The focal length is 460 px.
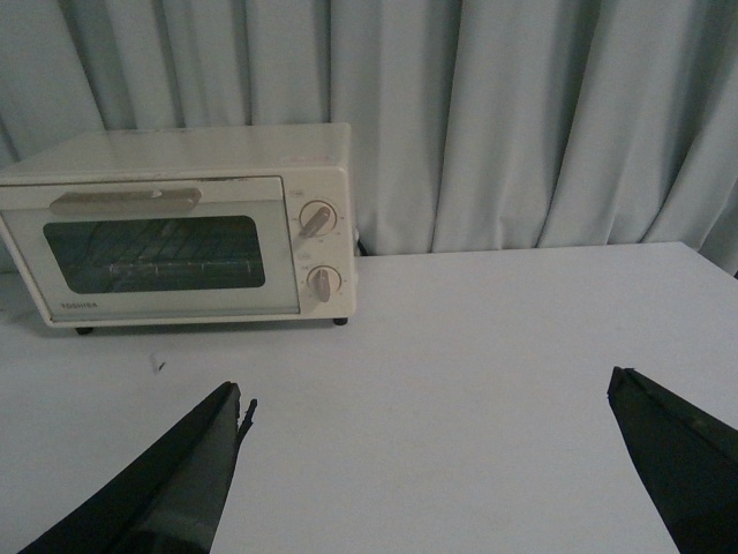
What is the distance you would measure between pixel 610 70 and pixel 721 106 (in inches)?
6.12

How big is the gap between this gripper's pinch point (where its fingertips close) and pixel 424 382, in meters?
0.385

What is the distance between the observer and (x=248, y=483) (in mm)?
375

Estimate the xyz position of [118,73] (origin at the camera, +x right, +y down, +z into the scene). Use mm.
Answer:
(-284, -236, 513)

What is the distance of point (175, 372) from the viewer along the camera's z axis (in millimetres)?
492

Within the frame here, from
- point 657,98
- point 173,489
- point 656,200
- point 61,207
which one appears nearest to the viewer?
point 173,489

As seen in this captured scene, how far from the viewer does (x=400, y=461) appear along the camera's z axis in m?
0.391

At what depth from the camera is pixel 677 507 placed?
0.082 m

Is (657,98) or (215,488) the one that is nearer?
(215,488)

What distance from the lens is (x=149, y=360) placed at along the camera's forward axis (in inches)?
20.08

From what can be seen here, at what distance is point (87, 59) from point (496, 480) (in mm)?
603

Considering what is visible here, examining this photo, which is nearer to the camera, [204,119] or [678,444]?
[678,444]

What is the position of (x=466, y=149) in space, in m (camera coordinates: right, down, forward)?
(0.116, -0.160, 0.551)

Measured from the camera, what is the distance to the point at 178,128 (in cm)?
54.7

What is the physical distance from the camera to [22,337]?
551 mm

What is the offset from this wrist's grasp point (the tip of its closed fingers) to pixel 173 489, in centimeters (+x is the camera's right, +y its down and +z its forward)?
(-3.9, 1.0, -2.8)

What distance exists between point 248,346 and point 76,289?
0.618 ft

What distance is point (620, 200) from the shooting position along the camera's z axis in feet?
1.980

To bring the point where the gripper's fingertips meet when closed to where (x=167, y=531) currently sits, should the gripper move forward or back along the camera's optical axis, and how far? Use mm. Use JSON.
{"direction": "back", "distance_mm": 29}

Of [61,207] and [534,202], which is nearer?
[61,207]

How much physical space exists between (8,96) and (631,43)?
692 mm

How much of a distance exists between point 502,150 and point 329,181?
250 mm

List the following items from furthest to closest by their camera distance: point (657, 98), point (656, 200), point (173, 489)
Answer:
point (656, 200) → point (657, 98) → point (173, 489)

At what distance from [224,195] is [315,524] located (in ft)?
0.940

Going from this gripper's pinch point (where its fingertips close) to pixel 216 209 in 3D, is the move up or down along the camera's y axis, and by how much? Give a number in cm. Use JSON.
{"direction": "up", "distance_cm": 9.2}

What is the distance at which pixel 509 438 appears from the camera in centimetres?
40.9

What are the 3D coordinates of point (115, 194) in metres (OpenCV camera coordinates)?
(-0.232, -0.081, 0.416)
